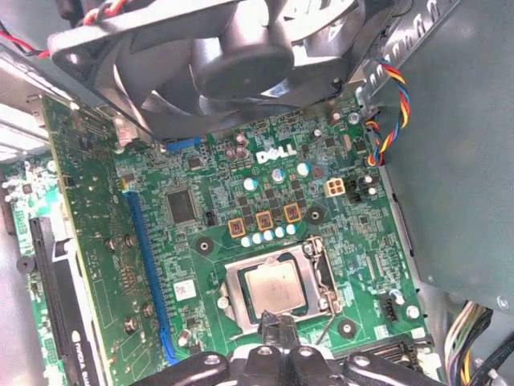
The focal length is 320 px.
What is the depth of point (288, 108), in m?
0.16
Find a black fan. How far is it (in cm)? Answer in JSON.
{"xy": [191, 68], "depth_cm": 11.2}
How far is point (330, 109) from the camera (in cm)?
20.8
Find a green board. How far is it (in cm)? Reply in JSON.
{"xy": [33, 188], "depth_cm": 21.3}
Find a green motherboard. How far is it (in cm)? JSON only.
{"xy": [230, 197], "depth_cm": 21.2}
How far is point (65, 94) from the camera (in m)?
0.15
